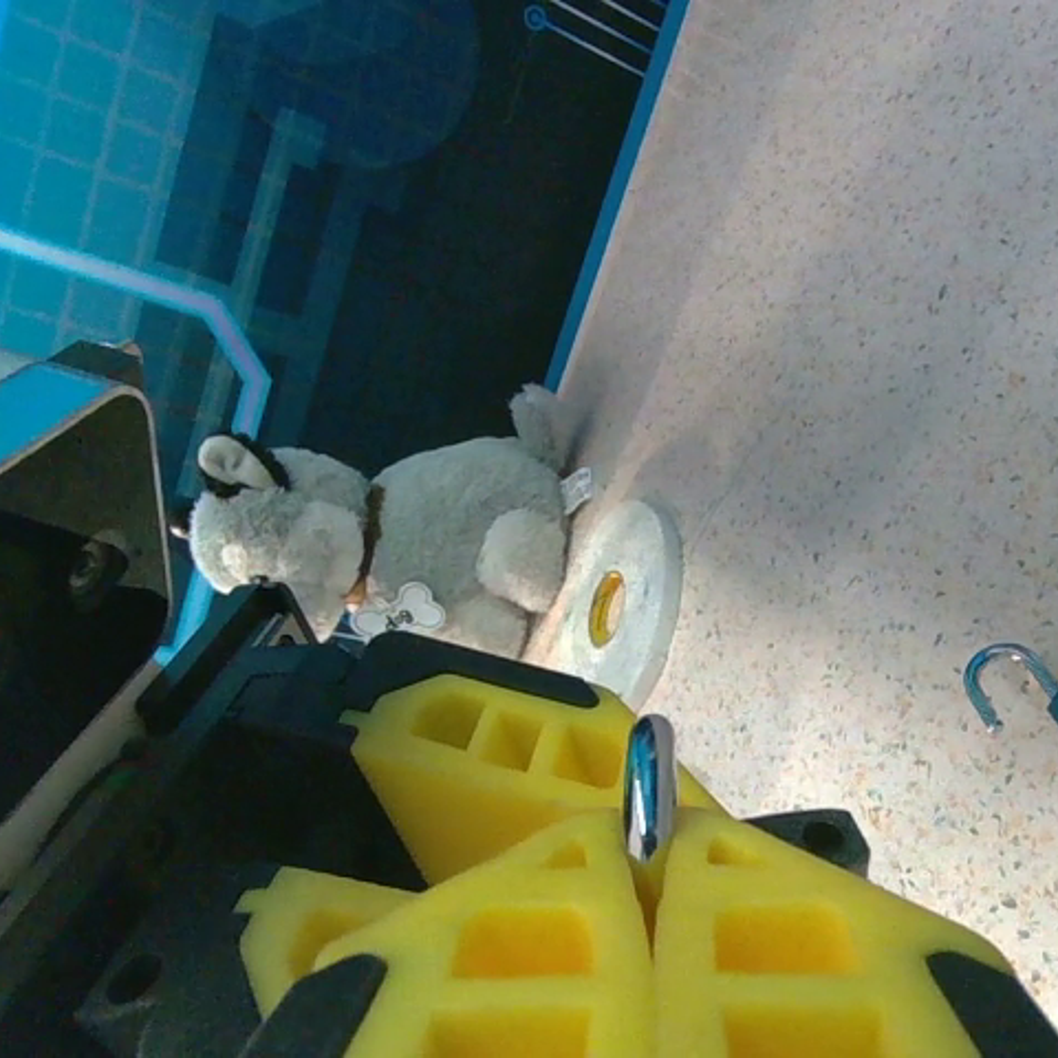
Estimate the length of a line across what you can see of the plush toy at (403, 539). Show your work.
Actual span ≈ 21.9 cm
Opposite edges: (201, 570), (567, 514)
Apparent span = sqrt((567 - 201)^2 + (570 - 514)^2) = 370 px
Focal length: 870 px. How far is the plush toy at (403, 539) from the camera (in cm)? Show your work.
Depth = focal length * actual span / apparent span = 870 * 21.9 / 370 = 51.5 cm
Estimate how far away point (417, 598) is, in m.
0.527
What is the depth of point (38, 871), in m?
0.115
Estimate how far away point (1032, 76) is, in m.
0.290
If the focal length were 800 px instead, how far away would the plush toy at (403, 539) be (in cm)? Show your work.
Depth = focal length * actual span / apparent span = 800 * 21.9 / 370 = 47.4 cm
